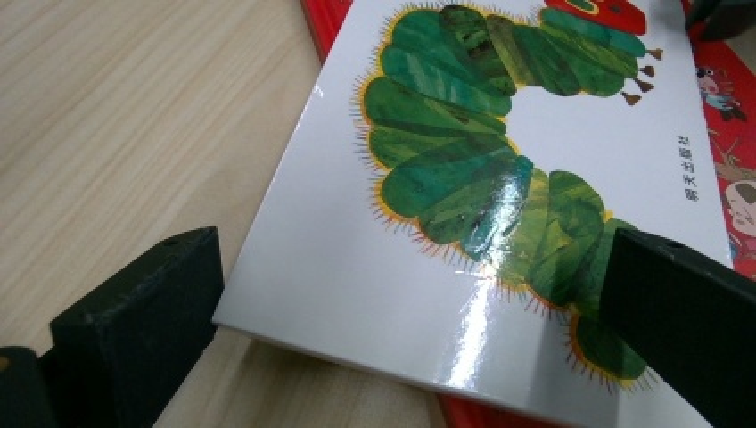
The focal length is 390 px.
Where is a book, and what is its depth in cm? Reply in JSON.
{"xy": [394, 305], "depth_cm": 8.3}
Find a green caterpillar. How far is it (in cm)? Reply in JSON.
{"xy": [521, 218], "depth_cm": 9.6}
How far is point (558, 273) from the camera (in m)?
0.091
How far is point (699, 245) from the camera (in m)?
0.100
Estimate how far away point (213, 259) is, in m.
0.079
